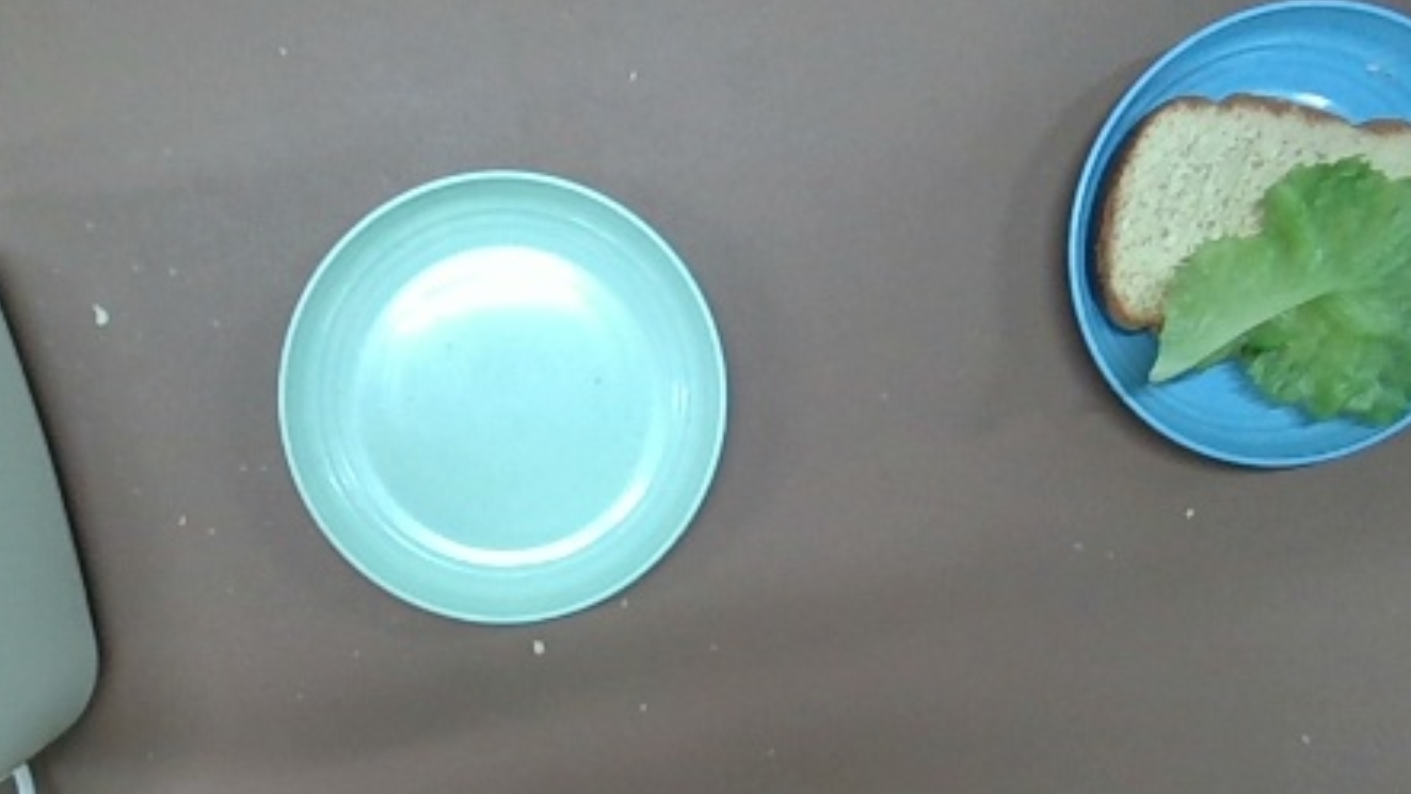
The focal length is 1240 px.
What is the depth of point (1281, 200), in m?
0.524
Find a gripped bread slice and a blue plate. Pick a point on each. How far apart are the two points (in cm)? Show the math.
Gripped bread slice: pixel (1195, 177), depth ≈ 53.8 cm
Blue plate: pixel (1348, 59), depth ≈ 54.2 cm
Gap in the image plane ≈ 8.9 cm
Depth gap = 54.2 - 53.8 = 0.4 cm
Distance = √(gap in the image plane² + depth gap²) = √(8.9² + 0.4²) = 8.9 cm
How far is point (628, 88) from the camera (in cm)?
55.1
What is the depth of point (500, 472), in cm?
57.2
